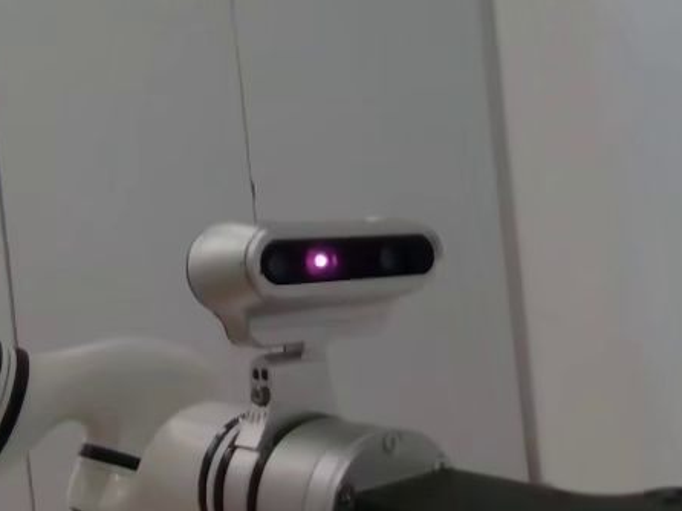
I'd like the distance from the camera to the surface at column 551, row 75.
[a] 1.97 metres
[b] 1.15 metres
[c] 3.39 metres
b
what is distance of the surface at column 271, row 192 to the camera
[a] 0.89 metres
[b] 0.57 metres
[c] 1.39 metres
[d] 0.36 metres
c
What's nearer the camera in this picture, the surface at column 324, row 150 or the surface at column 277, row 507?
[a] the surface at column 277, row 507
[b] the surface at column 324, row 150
a
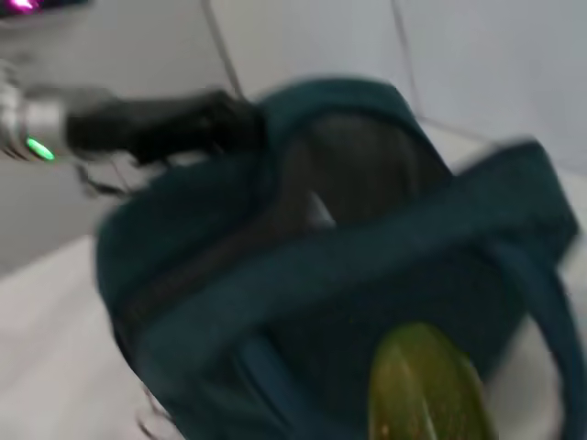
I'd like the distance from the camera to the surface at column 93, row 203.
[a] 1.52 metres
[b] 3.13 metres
a
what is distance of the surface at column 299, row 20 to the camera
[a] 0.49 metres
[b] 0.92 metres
b
